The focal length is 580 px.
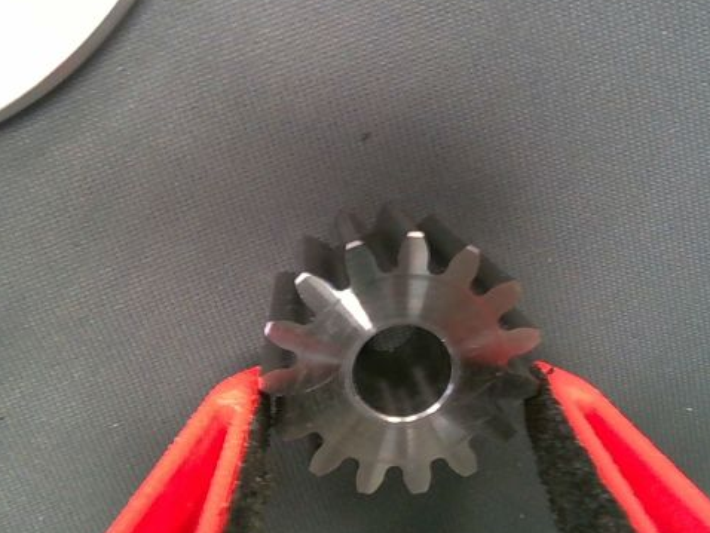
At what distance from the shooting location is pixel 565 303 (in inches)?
4.43

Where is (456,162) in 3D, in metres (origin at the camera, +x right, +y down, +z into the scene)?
(0.018, -0.019, 0.103)

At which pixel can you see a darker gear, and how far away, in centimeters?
(401, 358), 9.2 centimeters

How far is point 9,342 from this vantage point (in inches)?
4.03

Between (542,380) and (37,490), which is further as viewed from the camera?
(37,490)

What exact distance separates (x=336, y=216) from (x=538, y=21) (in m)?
0.049

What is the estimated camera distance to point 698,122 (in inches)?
4.19

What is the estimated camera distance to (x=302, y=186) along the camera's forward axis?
10.1 cm

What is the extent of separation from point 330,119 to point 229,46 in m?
0.021

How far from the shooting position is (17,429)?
10.7 cm

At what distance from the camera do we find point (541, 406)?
0.283 ft

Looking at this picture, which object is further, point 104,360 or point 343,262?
point 104,360

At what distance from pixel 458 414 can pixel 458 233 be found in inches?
1.36

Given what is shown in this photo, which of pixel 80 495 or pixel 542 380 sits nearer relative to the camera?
pixel 542 380

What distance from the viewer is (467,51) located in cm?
9.8

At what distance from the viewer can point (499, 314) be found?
84mm

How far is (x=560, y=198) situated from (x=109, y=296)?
0.085 metres

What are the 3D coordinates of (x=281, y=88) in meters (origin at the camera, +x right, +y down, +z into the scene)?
(-0.012, -0.030, 0.096)
